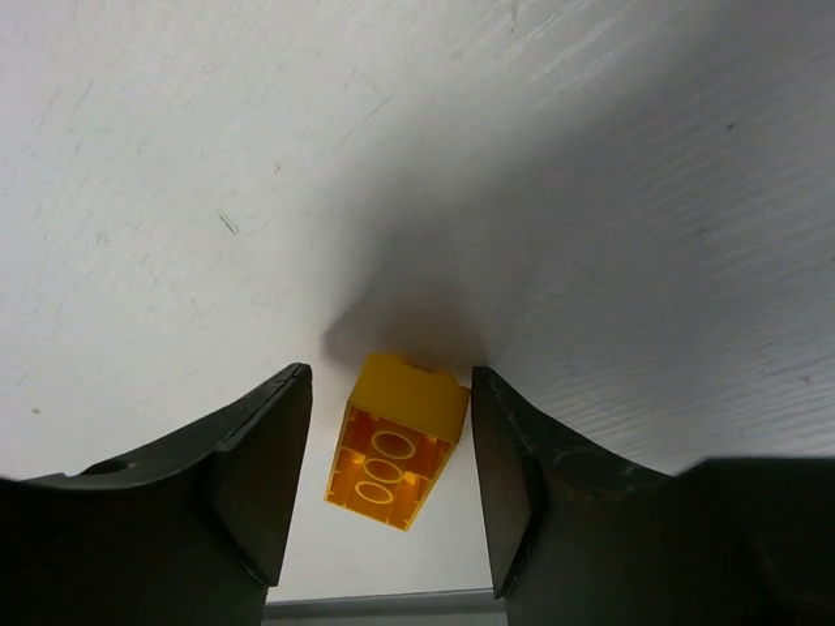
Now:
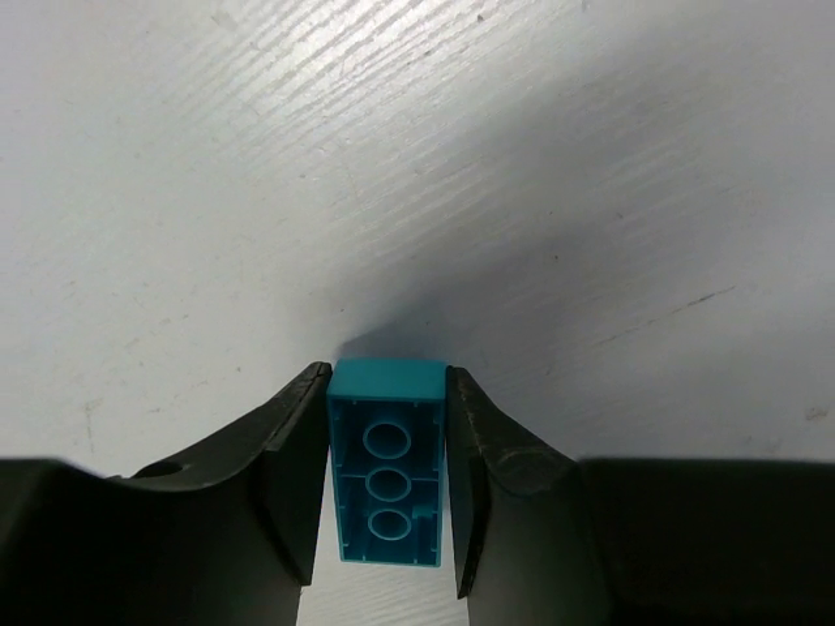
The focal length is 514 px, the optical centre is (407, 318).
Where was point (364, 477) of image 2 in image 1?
moved
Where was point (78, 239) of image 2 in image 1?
out of view
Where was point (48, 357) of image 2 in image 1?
out of view
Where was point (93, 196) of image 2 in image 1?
out of view
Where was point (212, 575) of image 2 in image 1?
on the gripper
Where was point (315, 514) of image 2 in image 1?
on the gripper
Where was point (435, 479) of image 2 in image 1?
moved
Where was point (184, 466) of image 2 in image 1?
on the gripper
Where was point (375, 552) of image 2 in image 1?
moved
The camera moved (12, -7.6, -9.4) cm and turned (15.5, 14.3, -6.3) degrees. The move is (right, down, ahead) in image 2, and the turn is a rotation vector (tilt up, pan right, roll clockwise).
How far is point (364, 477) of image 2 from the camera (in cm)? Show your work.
Match in image 1: it moved, so can't triangulate
Depth ≈ 14.2 cm
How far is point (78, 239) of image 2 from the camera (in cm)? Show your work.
Match in image 1: out of view, so can't triangulate
Depth ≈ 15.6 cm
